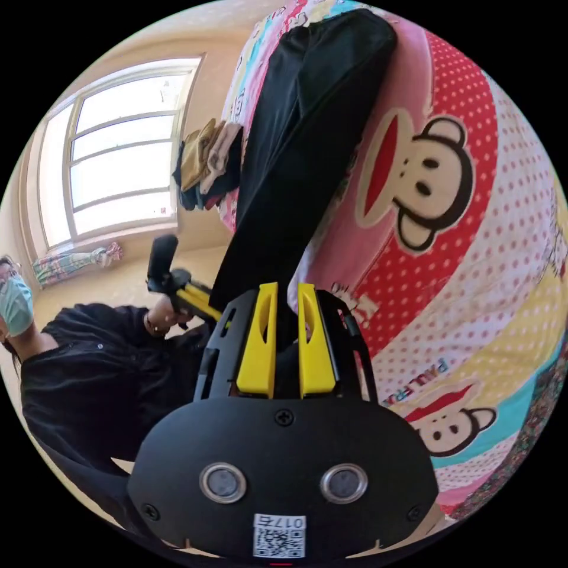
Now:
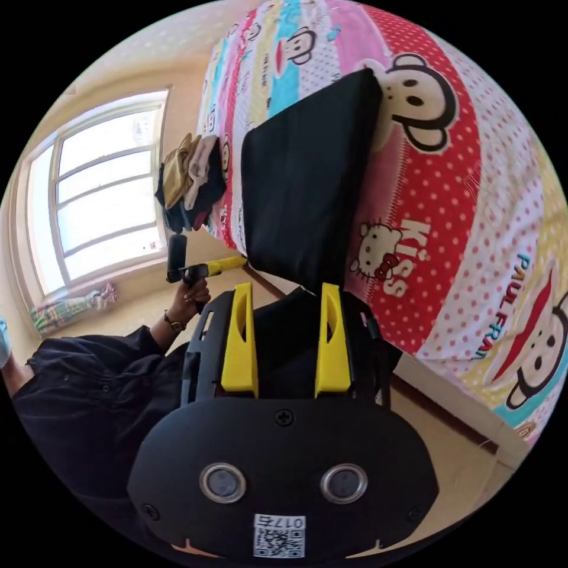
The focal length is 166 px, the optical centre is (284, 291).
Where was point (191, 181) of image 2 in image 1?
[209, 171]
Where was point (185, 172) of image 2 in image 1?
[204, 162]
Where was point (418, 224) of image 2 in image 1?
[371, 303]
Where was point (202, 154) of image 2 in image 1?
[223, 144]
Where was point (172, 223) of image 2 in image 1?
[185, 201]
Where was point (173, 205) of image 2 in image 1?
[188, 188]
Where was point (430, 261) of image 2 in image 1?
[369, 330]
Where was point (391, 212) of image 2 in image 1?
[356, 285]
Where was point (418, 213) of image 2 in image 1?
[374, 295]
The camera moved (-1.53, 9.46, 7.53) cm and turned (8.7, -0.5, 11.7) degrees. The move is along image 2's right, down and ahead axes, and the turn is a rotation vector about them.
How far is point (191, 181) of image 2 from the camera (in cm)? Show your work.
Same point in image 1: (209, 171)
Lens distortion: too large to triangulate
Estimated depth ~ 46.1 cm
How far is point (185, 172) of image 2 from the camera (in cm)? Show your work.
Same point in image 1: (204, 162)
Lens distortion: too large to triangulate
Estimated depth ~ 42.8 cm
